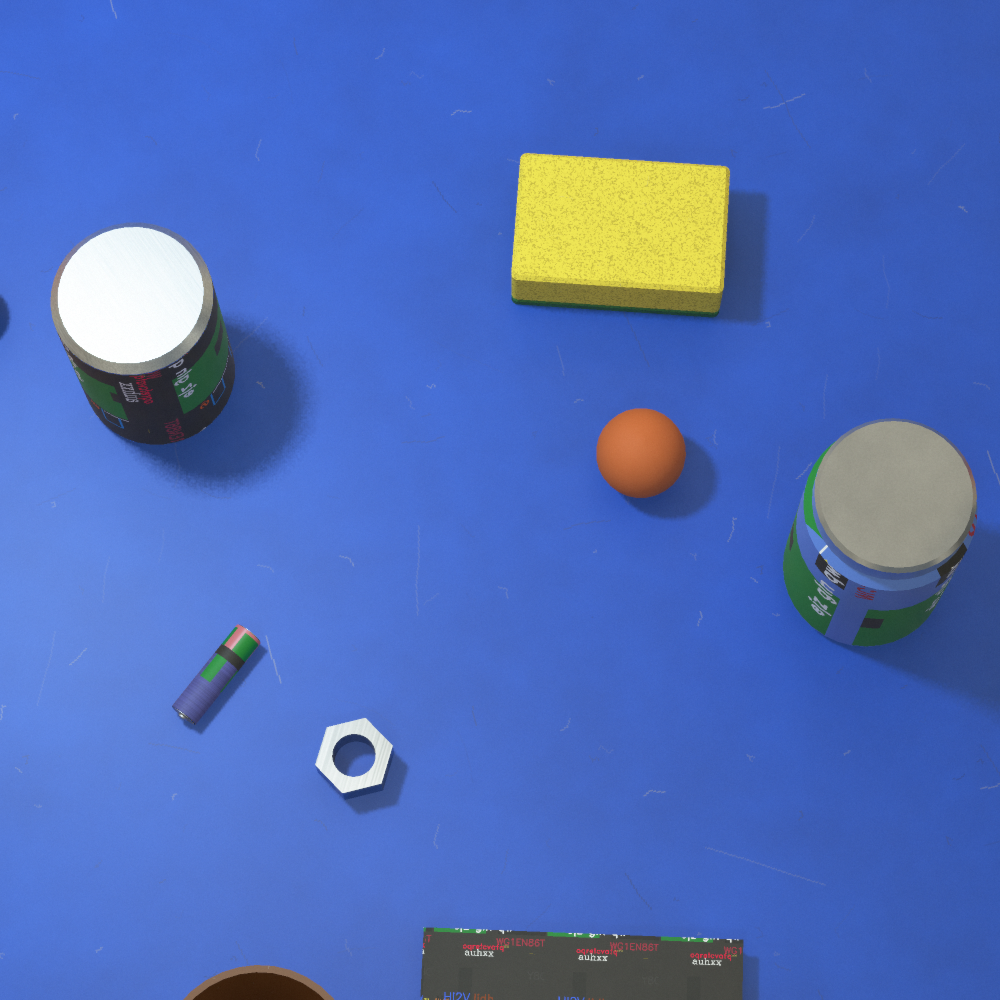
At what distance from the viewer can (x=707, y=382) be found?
4.494 feet

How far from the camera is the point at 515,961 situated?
4.183 ft

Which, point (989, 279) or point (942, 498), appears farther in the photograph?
point (989, 279)

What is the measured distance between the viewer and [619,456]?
4.326 feet

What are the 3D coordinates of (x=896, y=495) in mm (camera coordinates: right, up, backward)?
(173, 2, -1219)

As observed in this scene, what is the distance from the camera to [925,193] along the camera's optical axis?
1.398m

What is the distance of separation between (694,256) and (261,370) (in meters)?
0.219

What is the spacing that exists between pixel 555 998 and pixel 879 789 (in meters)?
0.182

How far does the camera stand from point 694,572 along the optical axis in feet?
4.402

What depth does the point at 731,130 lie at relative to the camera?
1.409 m

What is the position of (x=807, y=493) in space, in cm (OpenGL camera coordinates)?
(13.6, 0.3, -123.9)

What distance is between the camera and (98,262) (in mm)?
1272

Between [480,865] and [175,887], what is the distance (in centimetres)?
14.2

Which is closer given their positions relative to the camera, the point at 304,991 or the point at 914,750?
the point at 304,991

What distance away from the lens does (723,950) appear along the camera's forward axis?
1276 mm

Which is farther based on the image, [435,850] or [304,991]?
[435,850]

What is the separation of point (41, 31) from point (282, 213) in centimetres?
16.0
